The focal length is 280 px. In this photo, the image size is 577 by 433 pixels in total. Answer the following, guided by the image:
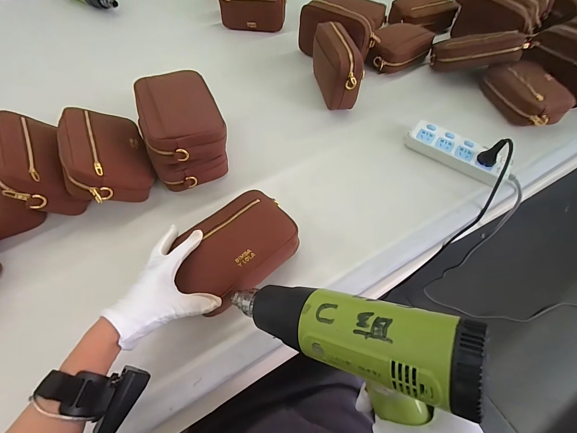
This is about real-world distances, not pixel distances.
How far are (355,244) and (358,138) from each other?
0.874 feet

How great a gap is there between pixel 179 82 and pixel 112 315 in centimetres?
39.8

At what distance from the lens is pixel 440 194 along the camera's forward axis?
1.741ft

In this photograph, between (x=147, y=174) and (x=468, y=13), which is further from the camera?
(x=468, y=13)

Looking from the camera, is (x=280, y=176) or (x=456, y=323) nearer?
(x=456, y=323)

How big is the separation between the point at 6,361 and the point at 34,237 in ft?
0.639

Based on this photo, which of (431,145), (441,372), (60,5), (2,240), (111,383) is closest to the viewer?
(441,372)

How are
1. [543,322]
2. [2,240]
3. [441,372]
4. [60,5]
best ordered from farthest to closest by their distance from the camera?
[543,322] → [60,5] → [2,240] → [441,372]

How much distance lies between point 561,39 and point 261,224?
0.781 meters

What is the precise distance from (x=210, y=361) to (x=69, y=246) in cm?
31.6

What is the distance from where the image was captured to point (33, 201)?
42.7cm

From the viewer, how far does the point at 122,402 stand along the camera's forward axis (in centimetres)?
30.9

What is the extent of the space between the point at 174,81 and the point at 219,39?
0.397m

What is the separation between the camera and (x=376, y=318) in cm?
23.9

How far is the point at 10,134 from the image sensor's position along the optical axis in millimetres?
444

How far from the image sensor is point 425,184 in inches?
21.29

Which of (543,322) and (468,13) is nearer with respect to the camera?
(468,13)

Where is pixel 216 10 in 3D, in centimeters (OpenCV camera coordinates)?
(-22.0, -63.1, 87.8)

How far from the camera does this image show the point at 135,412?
1.103ft

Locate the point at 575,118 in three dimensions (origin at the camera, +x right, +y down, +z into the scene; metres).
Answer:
(0.659, -0.225, 0.645)

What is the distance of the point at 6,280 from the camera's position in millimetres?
451

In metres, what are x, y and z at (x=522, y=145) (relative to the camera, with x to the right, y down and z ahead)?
(0.529, -0.160, 0.635)

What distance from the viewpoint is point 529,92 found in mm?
602
